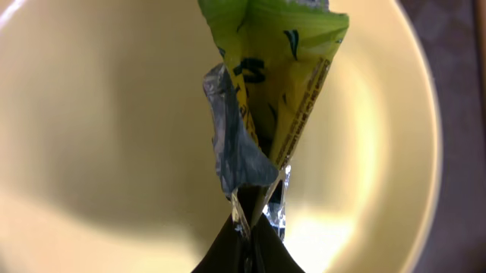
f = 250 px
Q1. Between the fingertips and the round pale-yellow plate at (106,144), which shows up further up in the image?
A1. the round pale-yellow plate at (106,144)

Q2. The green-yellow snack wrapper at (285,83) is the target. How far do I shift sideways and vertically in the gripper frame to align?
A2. right: 14 mm / up: 53 mm

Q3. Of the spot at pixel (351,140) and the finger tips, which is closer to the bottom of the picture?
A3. the finger tips

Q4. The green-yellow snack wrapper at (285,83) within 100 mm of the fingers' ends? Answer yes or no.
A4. yes

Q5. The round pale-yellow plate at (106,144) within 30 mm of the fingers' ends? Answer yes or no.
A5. no

